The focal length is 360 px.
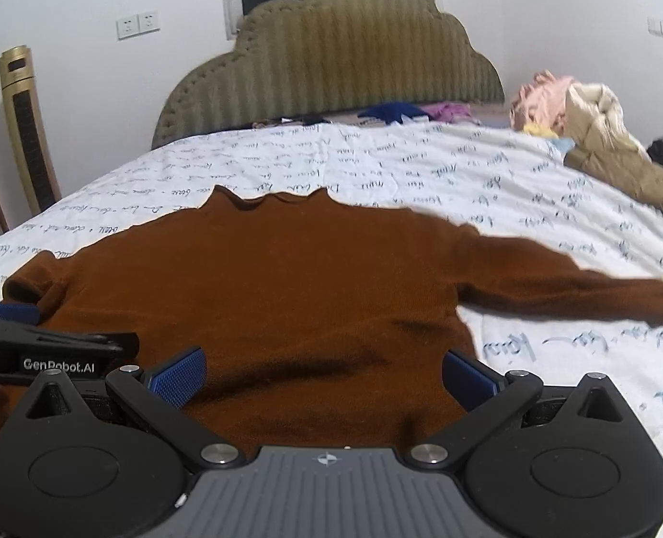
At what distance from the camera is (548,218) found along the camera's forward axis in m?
0.334

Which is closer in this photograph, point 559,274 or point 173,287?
point 559,274

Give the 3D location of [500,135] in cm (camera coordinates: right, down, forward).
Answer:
(34.2, -26.9, 62.7)

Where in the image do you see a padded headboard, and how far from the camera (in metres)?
(330, 50), 1.325 metres

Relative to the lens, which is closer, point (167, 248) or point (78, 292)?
point (78, 292)

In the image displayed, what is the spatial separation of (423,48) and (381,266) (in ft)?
5.637

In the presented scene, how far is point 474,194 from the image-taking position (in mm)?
412

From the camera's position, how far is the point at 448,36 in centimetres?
154.9

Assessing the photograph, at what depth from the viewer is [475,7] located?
61.11 inches

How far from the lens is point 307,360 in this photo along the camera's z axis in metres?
0.188

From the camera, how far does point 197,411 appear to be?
6.76 inches

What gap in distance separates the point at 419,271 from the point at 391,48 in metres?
1.582

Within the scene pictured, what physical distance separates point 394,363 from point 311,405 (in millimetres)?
54

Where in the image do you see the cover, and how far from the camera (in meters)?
(586,356), 0.181 meters

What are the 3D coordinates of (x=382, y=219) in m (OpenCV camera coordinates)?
(0.053, -0.052, 0.367)

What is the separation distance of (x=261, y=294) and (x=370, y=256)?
0.326 feet

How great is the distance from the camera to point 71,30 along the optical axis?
0.827m

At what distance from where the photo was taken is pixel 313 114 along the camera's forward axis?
1.429m

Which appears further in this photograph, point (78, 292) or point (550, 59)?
point (550, 59)
